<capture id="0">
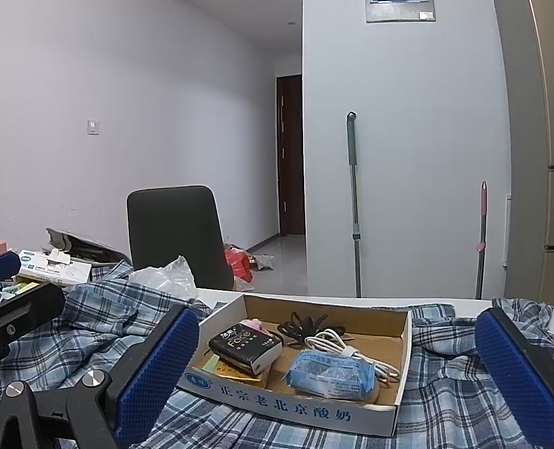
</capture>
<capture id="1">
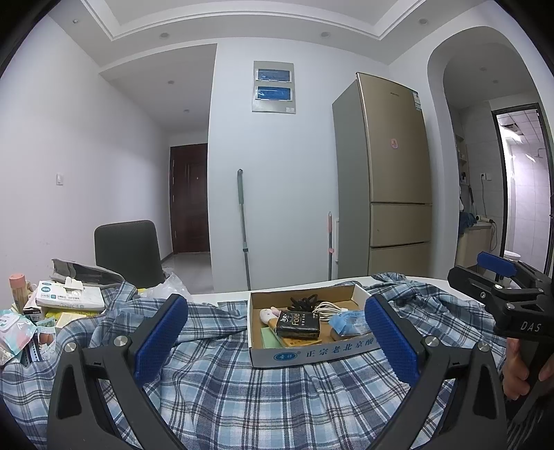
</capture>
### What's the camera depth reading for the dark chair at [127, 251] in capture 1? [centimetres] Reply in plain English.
The photo places the dark chair at [127, 251] in capture 1 at a depth of 85 centimetres.

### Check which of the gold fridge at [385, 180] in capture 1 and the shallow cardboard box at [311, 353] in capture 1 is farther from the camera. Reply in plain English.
Between the gold fridge at [385, 180] in capture 1 and the shallow cardboard box at [311, 353] in capture 1, the more distant from the lens is the gold fridge.

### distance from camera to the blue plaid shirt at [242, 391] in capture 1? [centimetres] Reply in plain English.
The distance from the camera to the blue plaid shirt at [242, 391] in capture 1 is 21 centimetres.

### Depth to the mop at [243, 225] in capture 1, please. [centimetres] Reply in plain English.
Relative to the camera, the mop at [243, 225] in capture 1 sits at a depth of 146 centimetres.

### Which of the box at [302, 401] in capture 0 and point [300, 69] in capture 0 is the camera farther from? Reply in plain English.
For the box at [302, 401] in capture 0 versus point [300, 69] in capture 0, the deeper object is point [300, 69] in capture 0.

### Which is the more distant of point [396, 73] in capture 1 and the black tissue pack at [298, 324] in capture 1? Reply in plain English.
Of the two, point [396, 73] in capture 1 and the black tissue pack at [298, 324] in capture 1, the farther is point [396, 73] in capture 1.

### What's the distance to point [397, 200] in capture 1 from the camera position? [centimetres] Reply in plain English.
The camera sees point [397, 200] in capture 1 at a depth of 109 centimetres.

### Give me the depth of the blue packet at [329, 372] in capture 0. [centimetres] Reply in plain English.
The blue packet at [329, 372] in capture 0 has a depth from the camera of 28 centimetres.

